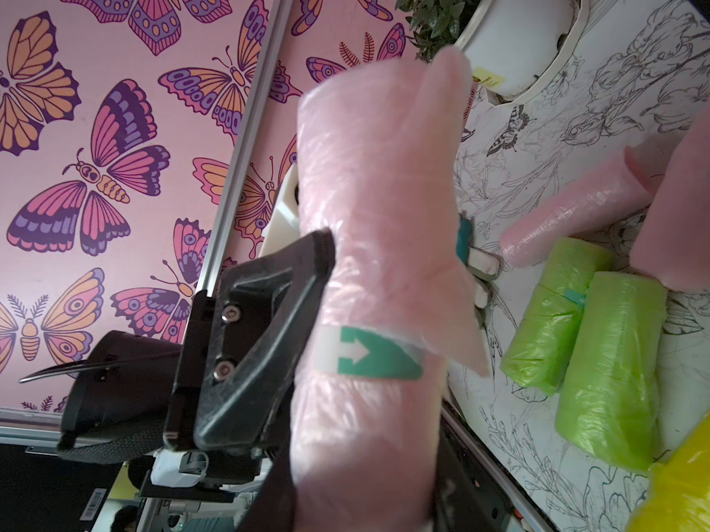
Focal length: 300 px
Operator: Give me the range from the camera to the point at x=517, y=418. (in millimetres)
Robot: 333
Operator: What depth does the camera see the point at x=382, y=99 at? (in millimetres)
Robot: 80
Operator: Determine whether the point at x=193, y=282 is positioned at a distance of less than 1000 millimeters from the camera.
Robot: yes
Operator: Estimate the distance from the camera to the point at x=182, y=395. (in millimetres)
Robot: 129
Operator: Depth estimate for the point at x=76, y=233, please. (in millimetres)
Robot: 529
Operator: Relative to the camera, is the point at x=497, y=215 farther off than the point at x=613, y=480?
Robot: yes
